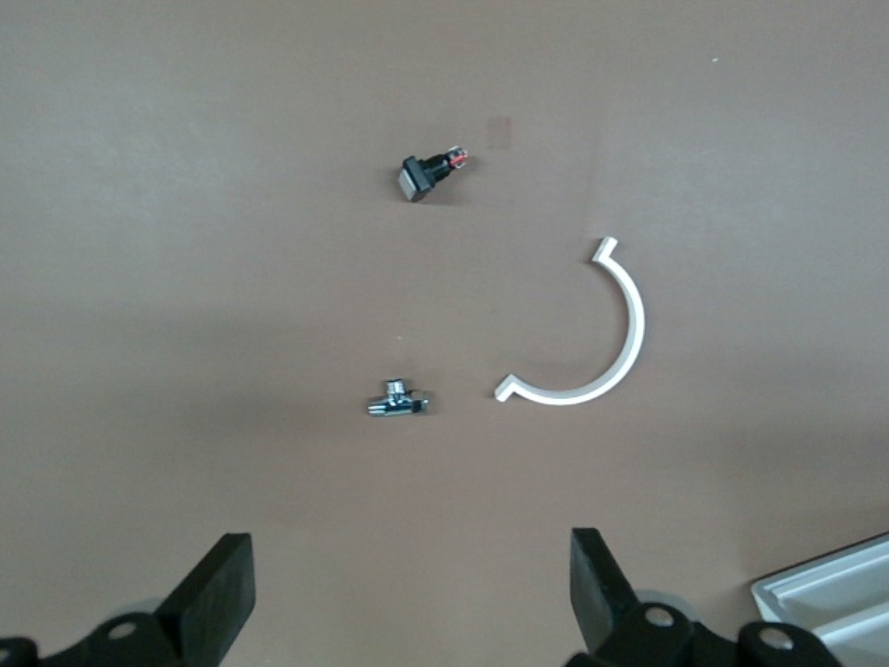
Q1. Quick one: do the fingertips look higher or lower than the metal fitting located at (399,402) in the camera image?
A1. lower

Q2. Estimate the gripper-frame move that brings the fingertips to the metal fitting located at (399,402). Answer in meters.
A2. left 0.041 m; down 0.036 m; forward 0.389 m

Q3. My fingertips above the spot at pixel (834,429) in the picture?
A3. no

